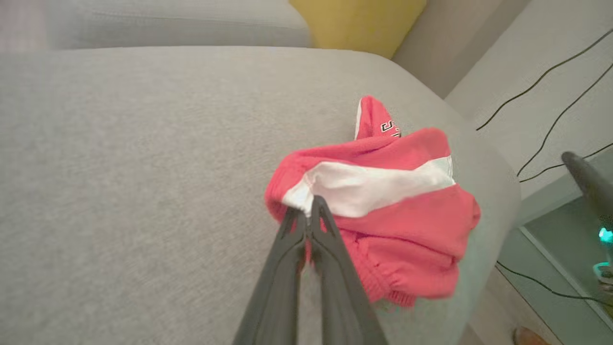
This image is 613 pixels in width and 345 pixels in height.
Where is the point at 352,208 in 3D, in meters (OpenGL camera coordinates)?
(0.024, -0.013, -0.123)

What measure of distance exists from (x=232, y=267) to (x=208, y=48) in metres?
0.310

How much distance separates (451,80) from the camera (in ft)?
2.758

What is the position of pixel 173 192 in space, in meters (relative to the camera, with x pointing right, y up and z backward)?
(-0.101, -0.008, -0.176)

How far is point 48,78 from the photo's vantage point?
0.660 ft

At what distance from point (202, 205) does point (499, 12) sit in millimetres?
944

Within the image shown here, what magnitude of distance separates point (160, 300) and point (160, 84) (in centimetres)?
21.5

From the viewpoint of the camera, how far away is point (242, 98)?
0.883 feet

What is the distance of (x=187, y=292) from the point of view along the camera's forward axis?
0.145 meters

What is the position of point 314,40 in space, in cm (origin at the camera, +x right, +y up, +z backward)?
(2.4, 44.3, -71.9)

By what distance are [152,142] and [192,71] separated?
12.7 cm

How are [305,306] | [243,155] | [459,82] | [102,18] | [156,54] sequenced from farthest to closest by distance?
1. [459,82]
2. [102,18]
3. [156,54]
4. [243,155]
5. [305,306]

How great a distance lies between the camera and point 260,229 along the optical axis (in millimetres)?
185

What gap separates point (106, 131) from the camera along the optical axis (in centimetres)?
18.6

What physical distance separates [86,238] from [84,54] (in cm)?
22.6

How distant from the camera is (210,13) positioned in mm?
473

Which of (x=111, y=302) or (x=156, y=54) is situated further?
(x=156, y=54)

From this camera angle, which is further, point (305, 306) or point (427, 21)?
point (427, 21)

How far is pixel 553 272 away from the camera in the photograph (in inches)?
31.65

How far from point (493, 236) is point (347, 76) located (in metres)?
0.345

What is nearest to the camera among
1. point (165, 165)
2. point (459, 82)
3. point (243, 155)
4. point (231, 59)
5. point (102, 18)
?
point (165, 165)

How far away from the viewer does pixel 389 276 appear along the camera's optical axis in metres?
0.129

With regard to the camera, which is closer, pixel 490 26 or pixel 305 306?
pixel 305 306
